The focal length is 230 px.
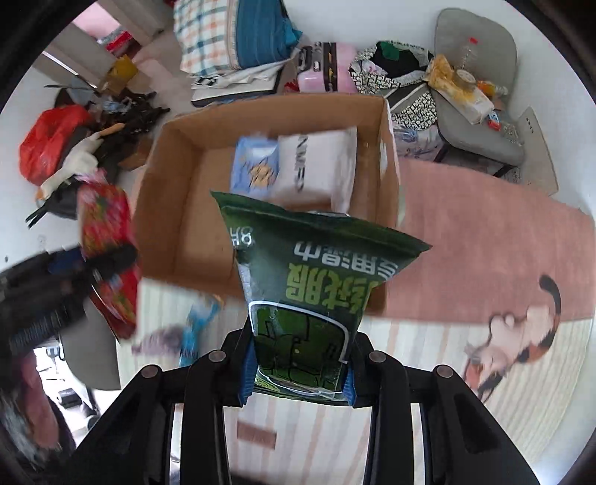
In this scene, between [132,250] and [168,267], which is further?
[168,267]

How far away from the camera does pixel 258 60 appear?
65.8cm

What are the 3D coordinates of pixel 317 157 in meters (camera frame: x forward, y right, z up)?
(0.266, 0.027, 0.118)

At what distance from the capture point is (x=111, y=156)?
122.8cm

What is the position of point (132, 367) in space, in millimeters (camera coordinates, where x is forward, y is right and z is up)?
(379, -378, -264)

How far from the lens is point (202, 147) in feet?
1.225

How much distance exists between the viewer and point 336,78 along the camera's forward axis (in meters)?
0.621

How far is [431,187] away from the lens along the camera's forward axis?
0.296 metres

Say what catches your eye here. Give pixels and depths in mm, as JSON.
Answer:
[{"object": "open box", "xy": [179, 209], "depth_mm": 361}, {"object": "blue pack", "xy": [255, 170], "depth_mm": 319}, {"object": "pink mat", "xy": [484, 261], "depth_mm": 265}, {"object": "white pack", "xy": [317, 168], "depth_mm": 265}, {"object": "striped sheet", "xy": [391, 336], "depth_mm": 286}, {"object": "green pack", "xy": [309, 291], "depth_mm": 74}]

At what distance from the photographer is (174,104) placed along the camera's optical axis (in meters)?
1.438

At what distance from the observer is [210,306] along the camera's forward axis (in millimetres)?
343

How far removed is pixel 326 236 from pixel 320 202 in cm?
21.7

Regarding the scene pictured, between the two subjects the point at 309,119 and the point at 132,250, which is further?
the point at 309,119

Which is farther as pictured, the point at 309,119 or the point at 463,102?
the point at 463,102

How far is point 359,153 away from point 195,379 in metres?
0.345

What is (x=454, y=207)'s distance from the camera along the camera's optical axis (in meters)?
0.285

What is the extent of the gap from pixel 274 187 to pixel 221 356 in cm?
25.1

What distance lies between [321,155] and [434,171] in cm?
18.8
